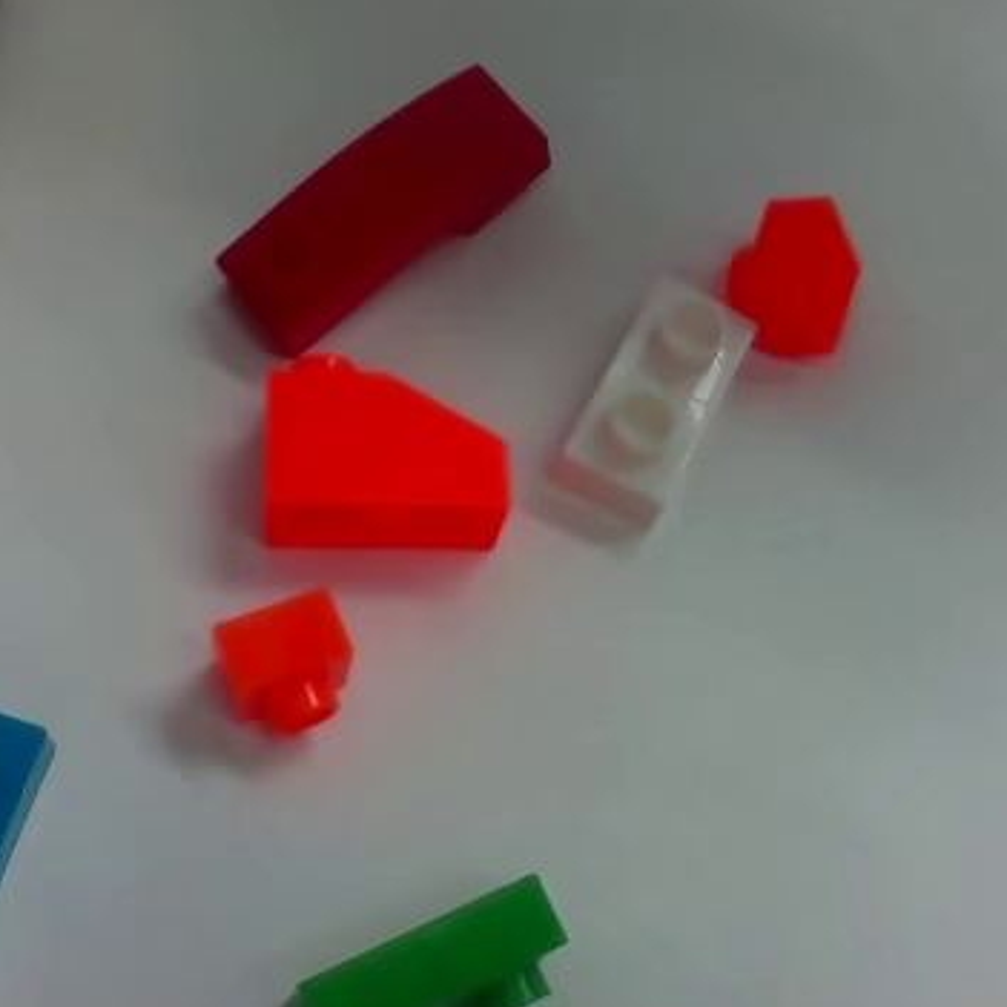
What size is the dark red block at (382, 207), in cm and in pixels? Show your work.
Physical size ≈ 4.8 cm
Edge pixels: (242, 305), (520, 112)
Size in pixels = √((520 − 242)² + (305 − 112)²) = 338 px
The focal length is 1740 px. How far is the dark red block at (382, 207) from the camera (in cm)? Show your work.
Depth = focal length × physical size / size in pixels = 1740 × 4.8 / 338 = 24.7 cm
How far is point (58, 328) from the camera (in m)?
0.24
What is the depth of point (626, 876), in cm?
22.6
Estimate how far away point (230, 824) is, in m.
0.22
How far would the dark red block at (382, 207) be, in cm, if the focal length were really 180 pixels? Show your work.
Depth = focal length × physical size / size in pixels = 180 × 4.8 / 338 = 2.6 cm
